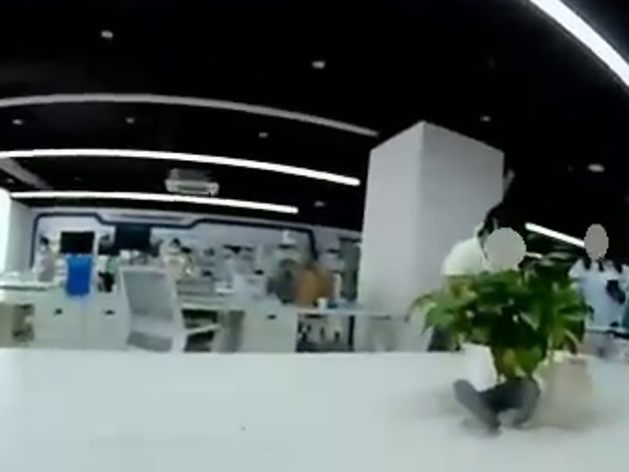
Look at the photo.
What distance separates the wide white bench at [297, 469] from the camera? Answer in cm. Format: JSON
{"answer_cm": 43.0}
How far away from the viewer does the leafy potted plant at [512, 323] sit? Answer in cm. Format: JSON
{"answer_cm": 64.9}
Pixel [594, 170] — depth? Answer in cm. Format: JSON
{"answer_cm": 332.2}
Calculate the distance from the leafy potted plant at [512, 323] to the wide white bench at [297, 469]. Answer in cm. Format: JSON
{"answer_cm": 46.8}
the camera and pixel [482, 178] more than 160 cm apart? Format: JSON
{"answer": true}
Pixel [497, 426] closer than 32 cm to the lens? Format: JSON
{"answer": false}
